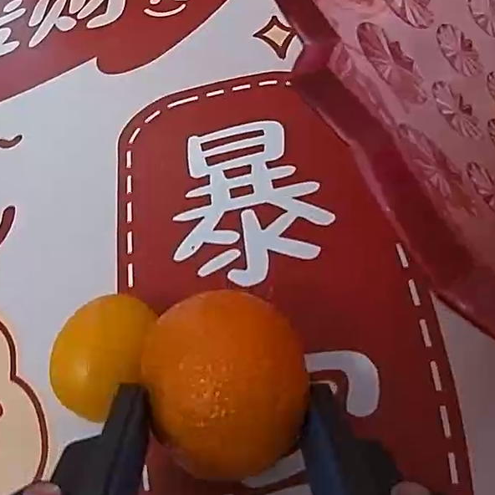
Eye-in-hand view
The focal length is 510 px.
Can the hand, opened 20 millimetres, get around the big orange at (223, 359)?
no
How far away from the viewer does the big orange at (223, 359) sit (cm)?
10.6 centimetres
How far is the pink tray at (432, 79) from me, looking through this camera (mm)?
145 millimetres
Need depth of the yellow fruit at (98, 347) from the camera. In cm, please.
12.8 centimetres
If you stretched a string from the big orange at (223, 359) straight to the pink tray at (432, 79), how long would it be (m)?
0.110 metres
